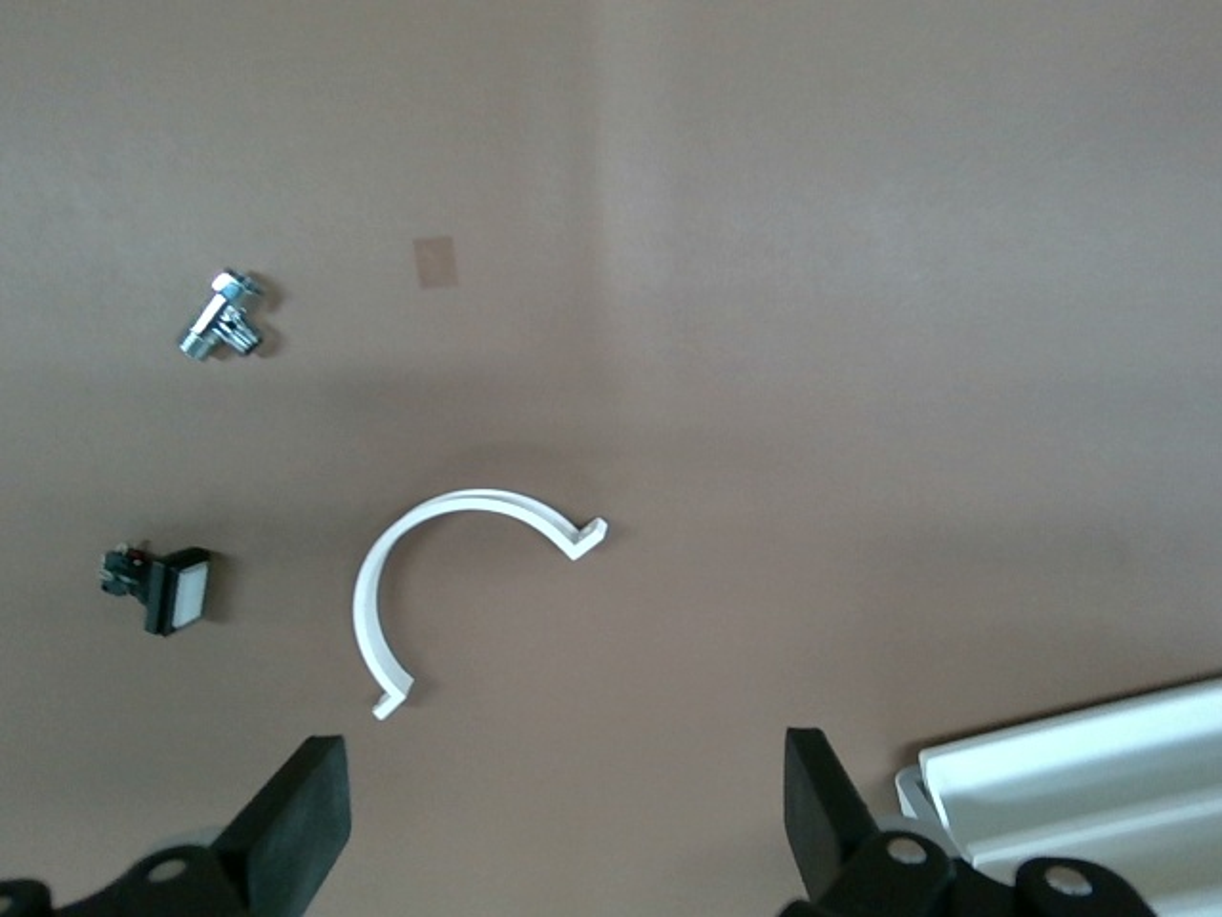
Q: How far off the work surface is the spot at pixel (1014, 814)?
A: Its height is 3.1 centimeters.
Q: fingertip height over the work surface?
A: The drop is 31.6 centimeters.
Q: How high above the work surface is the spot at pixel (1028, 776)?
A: It's 1.7 centimeters up.
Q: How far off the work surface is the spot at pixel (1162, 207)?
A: It's 0.0 centimeters up.
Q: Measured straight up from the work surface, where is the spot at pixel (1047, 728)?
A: It's 1.6 centimeters up.
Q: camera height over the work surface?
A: The camera is at 46.3 centimeters.
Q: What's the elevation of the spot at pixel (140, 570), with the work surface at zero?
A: It's 1.6 centimeters up.
